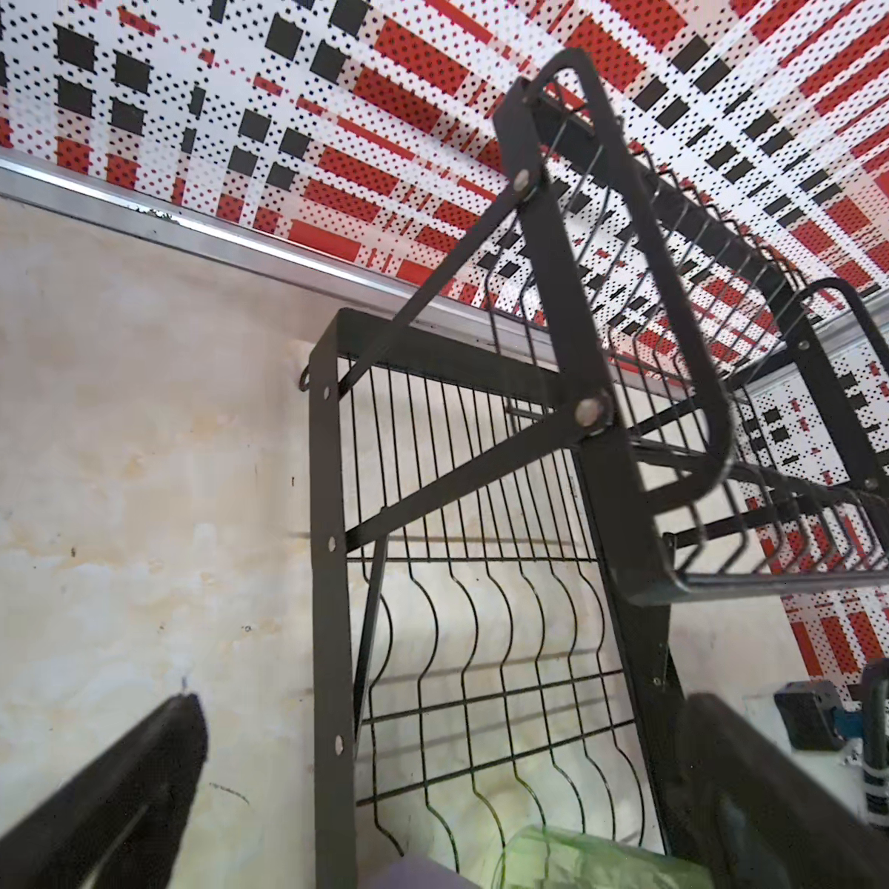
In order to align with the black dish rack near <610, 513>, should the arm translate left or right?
right
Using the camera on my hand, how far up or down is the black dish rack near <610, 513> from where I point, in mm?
up: 6
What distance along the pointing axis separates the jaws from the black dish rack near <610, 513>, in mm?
57
